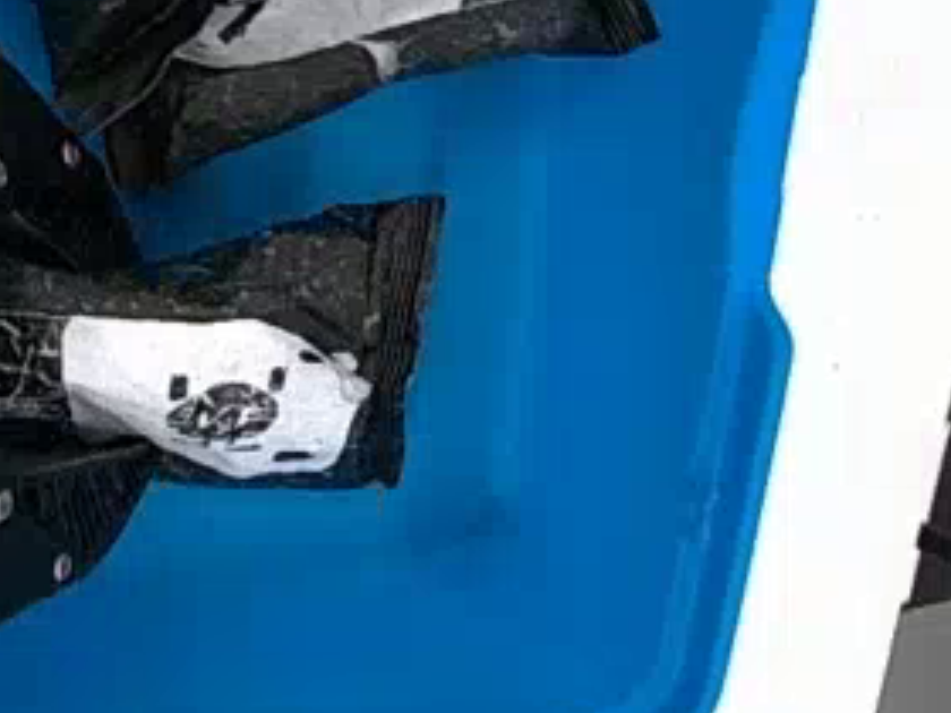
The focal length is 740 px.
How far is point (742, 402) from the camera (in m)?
0.174
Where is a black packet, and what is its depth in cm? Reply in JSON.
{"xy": [286, 52], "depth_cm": 15.3}
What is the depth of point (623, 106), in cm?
19.0
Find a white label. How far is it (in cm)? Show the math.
Location: (219, 388)
Opposite edges: (68, 395), (360, 401)
Apparent size = sqrt((360 - 68)**2 + (401 - 395)**2) = 292 px
Real size ~ 5.7 cm
Distance from the camera = focal length * real size / apparent size = 740 * 5.7 / 292 = 14.4 cm
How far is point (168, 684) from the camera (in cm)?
18.6
